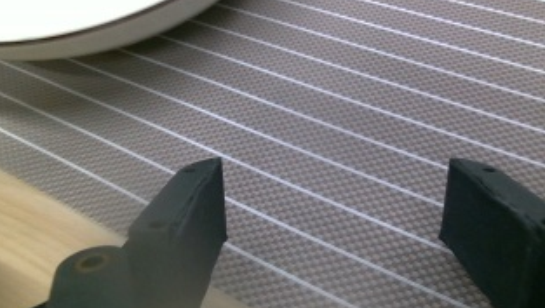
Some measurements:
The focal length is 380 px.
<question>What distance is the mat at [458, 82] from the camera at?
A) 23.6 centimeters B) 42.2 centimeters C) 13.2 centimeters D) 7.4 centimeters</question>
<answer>C</answer>
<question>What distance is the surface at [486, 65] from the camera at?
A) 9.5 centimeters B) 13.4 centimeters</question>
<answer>B</answer>
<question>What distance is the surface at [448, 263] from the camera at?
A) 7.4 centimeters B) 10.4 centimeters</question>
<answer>B</answer>
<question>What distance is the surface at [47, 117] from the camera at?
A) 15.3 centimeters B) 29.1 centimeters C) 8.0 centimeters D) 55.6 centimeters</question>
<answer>A</answer>
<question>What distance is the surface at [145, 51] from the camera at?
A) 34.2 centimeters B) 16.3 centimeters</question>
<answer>B</answer>
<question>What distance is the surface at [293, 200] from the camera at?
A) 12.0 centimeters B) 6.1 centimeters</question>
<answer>A</answer>
